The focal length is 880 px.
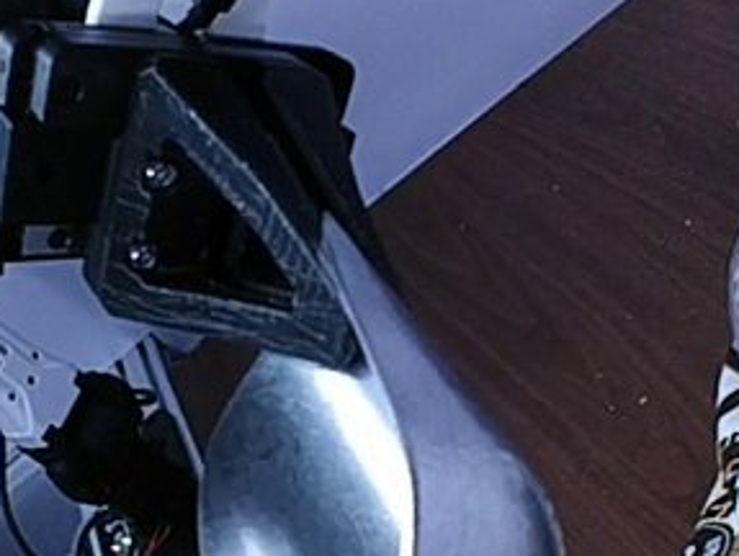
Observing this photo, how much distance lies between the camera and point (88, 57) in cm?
18.2

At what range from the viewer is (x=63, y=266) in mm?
794

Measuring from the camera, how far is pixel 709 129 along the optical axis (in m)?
0.666

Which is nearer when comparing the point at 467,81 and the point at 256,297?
the point at 256,297

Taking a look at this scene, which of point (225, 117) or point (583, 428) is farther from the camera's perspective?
point (583, 428)

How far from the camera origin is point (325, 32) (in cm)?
78.5

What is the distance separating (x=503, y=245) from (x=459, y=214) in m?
0.068

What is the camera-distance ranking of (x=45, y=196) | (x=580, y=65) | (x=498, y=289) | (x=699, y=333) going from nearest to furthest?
1. (x=45, y=196)
2. (x=699, y=333)
3. (x=498, y=289)
4. (x=580, y=65)

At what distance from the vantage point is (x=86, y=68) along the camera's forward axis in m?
0.182

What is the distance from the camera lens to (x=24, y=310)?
2.617ft

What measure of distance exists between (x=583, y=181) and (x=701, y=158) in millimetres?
101

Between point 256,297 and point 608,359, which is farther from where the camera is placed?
point 608,359

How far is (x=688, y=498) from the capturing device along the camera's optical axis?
18.97 inches

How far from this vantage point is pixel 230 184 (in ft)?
0.581

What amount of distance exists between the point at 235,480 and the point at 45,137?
0.091 m

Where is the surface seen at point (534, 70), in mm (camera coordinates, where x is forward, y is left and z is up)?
(899, -175, 219)

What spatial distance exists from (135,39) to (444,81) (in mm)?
691

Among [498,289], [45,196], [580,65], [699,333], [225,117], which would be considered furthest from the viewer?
[580,65]

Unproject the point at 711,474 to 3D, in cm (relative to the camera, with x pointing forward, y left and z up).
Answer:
(48.3, -20.4, -11.5)

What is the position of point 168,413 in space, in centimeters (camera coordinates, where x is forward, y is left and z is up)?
(77.7, 18.3, -12.3)

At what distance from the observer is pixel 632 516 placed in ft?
1.624

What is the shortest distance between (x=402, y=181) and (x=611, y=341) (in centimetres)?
30.7

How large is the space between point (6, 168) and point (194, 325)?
59 mm
